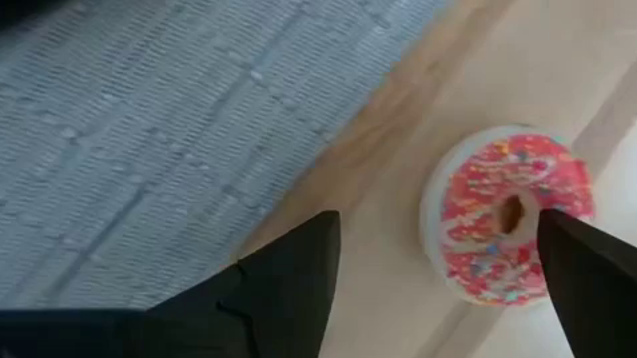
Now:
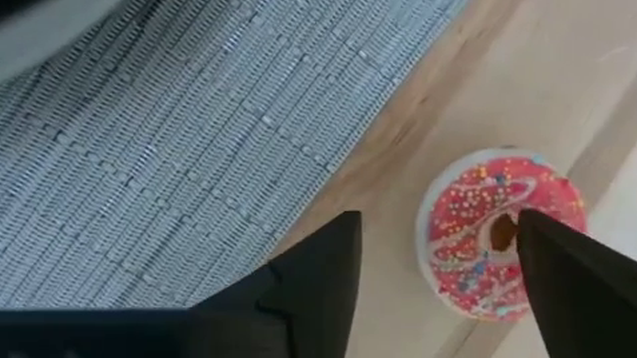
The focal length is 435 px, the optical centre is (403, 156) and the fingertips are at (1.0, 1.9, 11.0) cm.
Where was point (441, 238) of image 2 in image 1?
[456, 217]
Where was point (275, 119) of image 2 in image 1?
[266, 75]
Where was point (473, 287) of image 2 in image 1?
[487, 271]
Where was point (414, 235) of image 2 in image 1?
[420, 214]
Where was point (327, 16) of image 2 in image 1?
out of view
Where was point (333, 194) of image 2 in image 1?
[326, 165]
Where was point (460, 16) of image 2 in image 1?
out of view
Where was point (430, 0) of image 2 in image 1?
out of view
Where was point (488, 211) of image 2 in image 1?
[507, 189]
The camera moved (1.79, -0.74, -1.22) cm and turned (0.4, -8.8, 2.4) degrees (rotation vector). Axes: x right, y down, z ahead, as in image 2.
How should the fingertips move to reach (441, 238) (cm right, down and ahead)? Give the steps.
Match in image 1: (456, 217)
Lens distortion: small
Without the rotation = (456, 217) rotated by (-0.4, 8.8, -2.4) degrees = (528, 218)
Parallax in x = 528 - 441 = 87 px
Pixels from centre = 528 - 403 = 125 px
Depth = (focal length * move right - pixels from centre * move ahead) / parallax = (435 * 1.79 - 125 * (-1.22)) / 87 = (778.65 - (-152.5)) / 87 = 931.15 / 87 = 10.7 cm
Right of the camera = (x - centre x) * depth / focal length = (441 - 403) * 10.7 / 435 = 0.9 cm
Down from the camera = (y - centre y) * depth / focal length = (238 - 156) * 10.7 / 435 = 2.0 cm
Offset = (right, down, depth) - fingertips = (0.9, 2.0, 10.7) - (1.0, 1.9, 11.0) = (-0.1, 0.1, -0.3) cm
Would closing now pinch that exact spot? yes
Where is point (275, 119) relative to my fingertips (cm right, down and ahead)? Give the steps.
Match in image 1: (266, 75)
Lens distortion: small
Without the rotation = (266, 75) rotated by (-0.4, 8.8, -2.4) degrees = (334, 85)
Parallax in x = 334 - 275 = 59 px
Pixels from centre = 334 - 403 = -69 px
Depth = (focal length * move right - pixels from centre * move ahead) / parallax = (435 * 1.79 - (-69) * (-1.22)) / 59 = (778.65 - 84.18) / 59 = 694.47 / 59 = 11.8 cm
Right of the camera = (x - centre x) * depth / focal length = (275 - 403) * 11.8 / 435 = -3.5 cm
Down from the camera = (y - centre y) * depth / focal length = (119 - 156) * 11.8 / 435 = -1.0 cm
Offset = (right, down, depth) - fingertips = (-3.5, -1.0, 11.8) - (1.0, 1.9, 11.0) = (-4.5, -2.9, 0.8) cm
Would closing now pinch that exact spot? no
